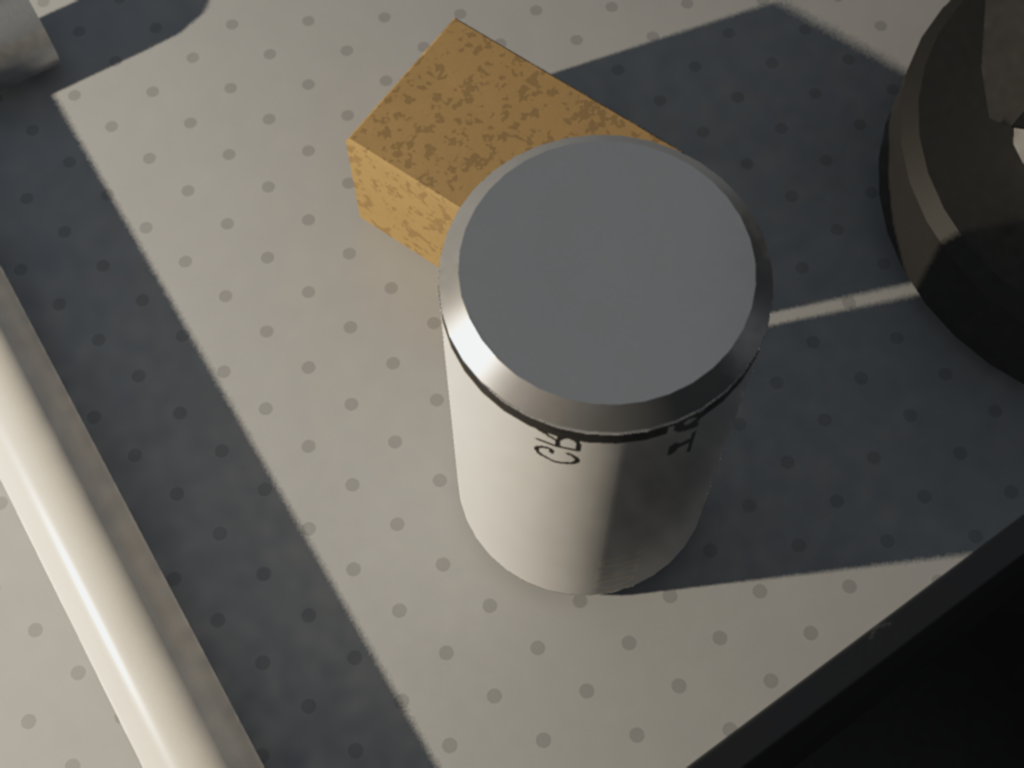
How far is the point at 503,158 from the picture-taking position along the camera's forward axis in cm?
39.6

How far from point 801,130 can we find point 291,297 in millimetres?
159

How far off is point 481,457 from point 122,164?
0.585 ft

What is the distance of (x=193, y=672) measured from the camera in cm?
36.2

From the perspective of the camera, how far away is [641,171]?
30.1cm

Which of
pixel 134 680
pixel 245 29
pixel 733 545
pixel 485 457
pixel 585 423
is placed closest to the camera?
pixel 585 423

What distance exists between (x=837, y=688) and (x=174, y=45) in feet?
1.069

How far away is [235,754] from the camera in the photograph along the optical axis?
0.354 m

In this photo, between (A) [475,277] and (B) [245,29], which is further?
(B) [245,29]

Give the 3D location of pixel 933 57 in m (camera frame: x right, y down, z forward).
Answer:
(0.117, -0.091, 0.417)

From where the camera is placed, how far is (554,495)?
32.0 cm

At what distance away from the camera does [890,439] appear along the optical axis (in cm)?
40.9

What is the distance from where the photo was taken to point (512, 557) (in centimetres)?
37.6

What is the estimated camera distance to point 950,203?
398mm

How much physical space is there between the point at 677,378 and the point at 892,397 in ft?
0.493

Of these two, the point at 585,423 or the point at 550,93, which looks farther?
the point at 550,93

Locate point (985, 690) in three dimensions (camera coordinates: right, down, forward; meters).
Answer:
(0.119, 0.077, 0.379)
